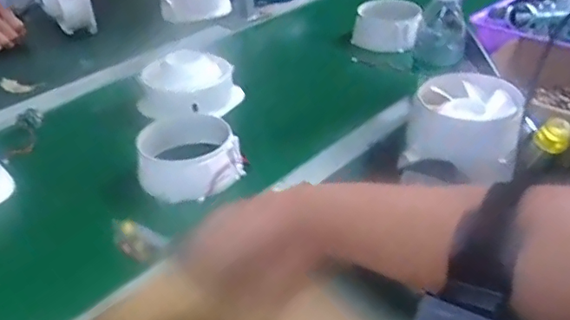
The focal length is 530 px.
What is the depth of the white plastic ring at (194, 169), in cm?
63.9
